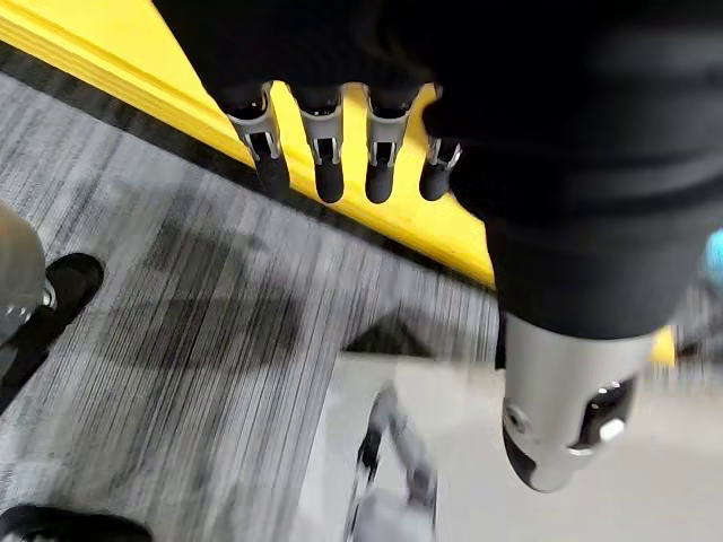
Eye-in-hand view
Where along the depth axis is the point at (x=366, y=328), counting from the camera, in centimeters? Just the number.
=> 68.6
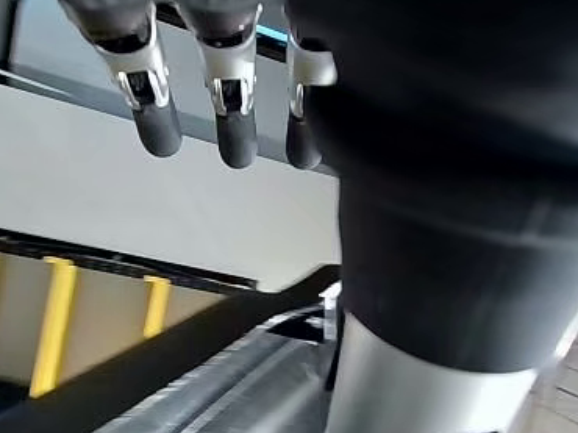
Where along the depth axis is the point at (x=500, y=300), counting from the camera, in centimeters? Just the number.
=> 6.8
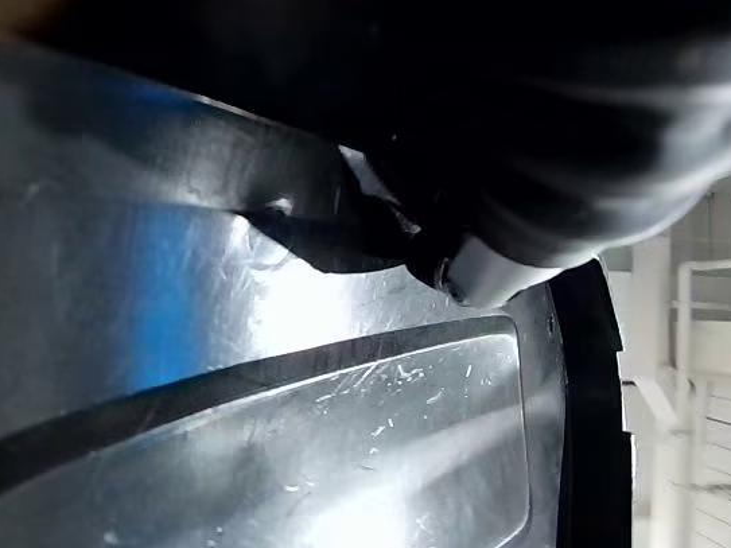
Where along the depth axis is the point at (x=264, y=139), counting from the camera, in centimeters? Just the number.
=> 8.4
